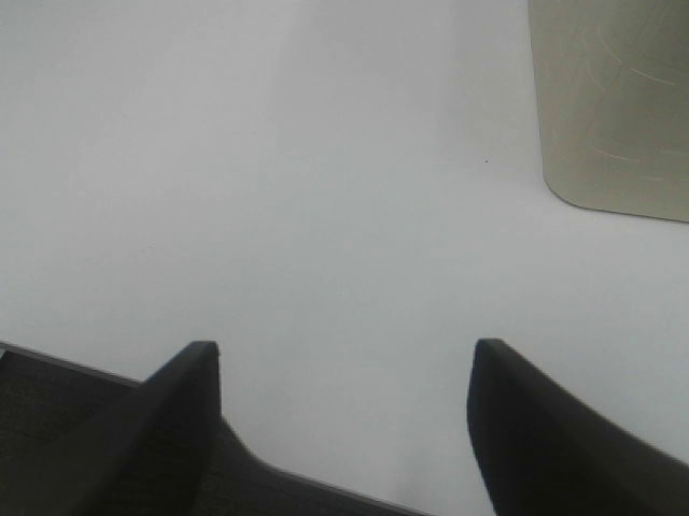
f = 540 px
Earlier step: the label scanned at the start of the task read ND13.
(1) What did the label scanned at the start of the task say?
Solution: It read ND13.
(2) Is the beige bin seen at column 614, row 106 less than 15 cm out from the lens?
Solution: No.
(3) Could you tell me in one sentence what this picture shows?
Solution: A mostly bare, pale tabletop is seen from above, with part of a beige, rounded-corner object at the upper right, two dark gripper fingers at the bottom and a dark area beyond the table's edge at the lower left.
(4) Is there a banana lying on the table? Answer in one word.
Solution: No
(5) Find the distance between the spot at column 482, row 401 and the camera. Measure in centimetres.
Solution: 11
(6) Hey, which is nearer the camera, the spot at column 426, row 496 or the spot at column 341, row 323?
Solution: spot at column 426, row 496
(7) Work out how far the spot at column 396, row 88 is from the camera's viewpoint. Measure in centimetres.
Solution: 49
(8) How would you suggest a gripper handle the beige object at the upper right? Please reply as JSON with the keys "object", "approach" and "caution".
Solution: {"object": "beige object with a rounded corner", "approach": "move the camera to see all of it first, then grip it gently by an edge", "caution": "only part of it is in view, so its shape and contents are uncertain"}
